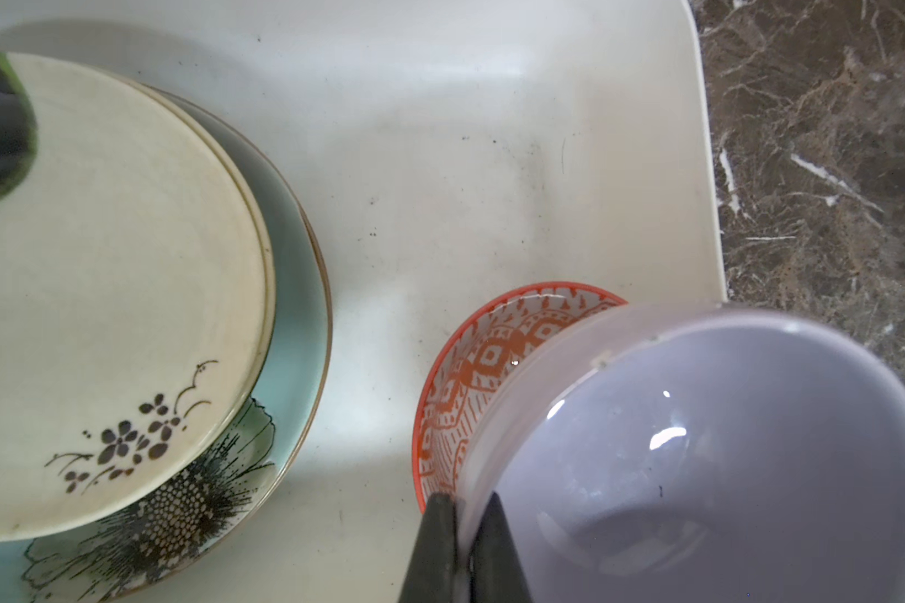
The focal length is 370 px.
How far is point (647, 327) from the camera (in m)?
0.073
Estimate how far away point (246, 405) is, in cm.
16.8
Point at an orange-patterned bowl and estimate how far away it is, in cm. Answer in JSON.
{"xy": [452, 407], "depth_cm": 14.9}
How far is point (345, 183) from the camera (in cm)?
19.0
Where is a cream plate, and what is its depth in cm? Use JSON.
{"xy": [107, 274], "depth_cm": 14.1}
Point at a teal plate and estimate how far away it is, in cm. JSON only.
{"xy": [66, 571], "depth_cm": 14.5}
